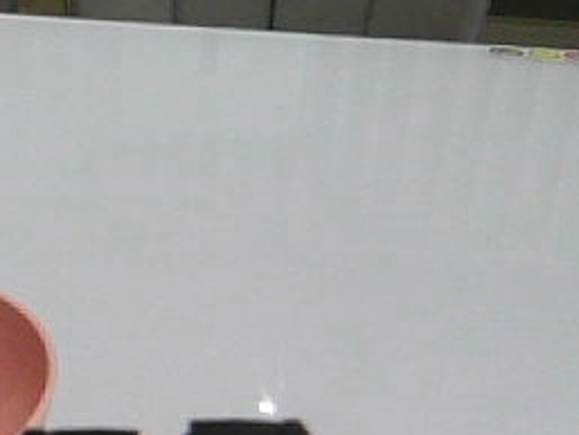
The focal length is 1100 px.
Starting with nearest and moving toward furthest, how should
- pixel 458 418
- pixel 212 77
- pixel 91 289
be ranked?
pixel 458 418
pixel 91 289
pixel 212 77

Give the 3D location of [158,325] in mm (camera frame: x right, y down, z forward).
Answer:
(-57, 48, 481)

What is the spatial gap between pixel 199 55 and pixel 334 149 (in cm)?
18.9

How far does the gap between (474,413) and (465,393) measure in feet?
0.04

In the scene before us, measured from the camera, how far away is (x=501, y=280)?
0.55 metres

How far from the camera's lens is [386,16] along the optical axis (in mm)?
1233

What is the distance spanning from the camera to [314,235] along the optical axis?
1.877 feet

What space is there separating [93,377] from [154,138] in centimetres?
25.8

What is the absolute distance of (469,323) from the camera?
0.51 metres

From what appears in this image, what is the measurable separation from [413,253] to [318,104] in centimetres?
20.9

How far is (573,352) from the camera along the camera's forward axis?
1.621ft

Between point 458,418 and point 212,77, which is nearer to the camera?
point 458,418

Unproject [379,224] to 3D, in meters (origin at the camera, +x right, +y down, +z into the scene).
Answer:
(0.047, 0.004, 0.589)

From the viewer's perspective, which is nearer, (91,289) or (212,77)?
(91,289)

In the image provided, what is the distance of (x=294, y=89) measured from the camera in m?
0.77

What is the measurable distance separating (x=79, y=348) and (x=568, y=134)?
0.39m

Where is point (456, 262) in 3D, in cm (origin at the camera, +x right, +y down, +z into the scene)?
(8.1, 2.2, 56.0)

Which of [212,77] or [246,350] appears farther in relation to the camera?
[212,77]

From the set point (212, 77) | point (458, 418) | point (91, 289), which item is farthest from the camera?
point (212, 77)

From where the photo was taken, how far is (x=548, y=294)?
0.54 m

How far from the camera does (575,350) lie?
49.6 centimetres

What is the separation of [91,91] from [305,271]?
0.27 meters

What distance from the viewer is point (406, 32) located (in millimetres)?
1217
